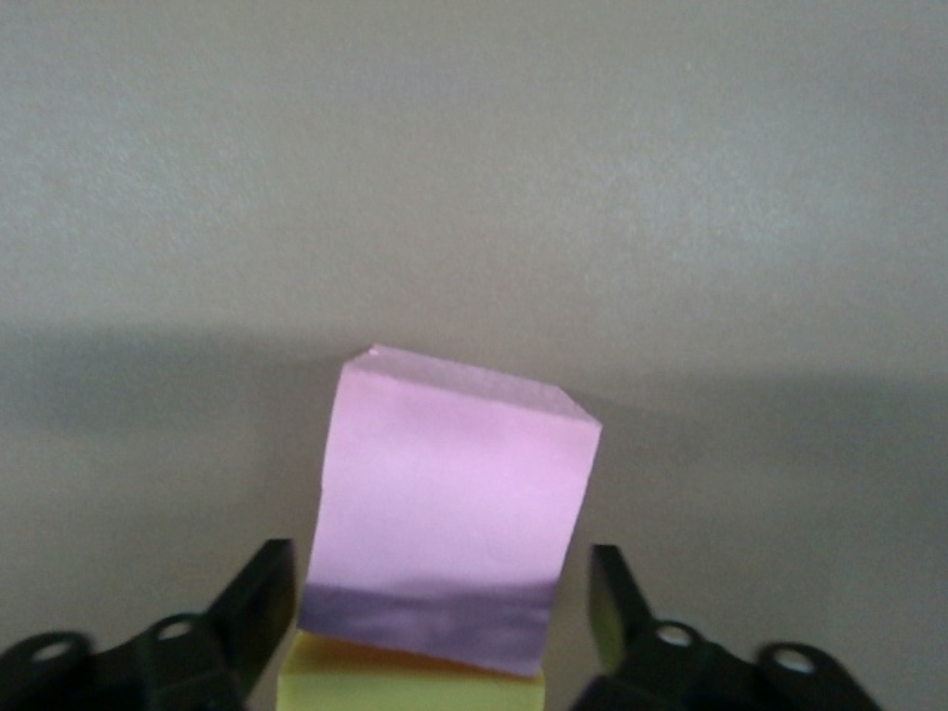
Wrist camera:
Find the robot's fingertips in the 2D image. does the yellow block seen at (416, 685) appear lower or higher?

lower

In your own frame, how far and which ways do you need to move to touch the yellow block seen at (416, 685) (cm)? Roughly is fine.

left by 0 / down by 1 / back by 3

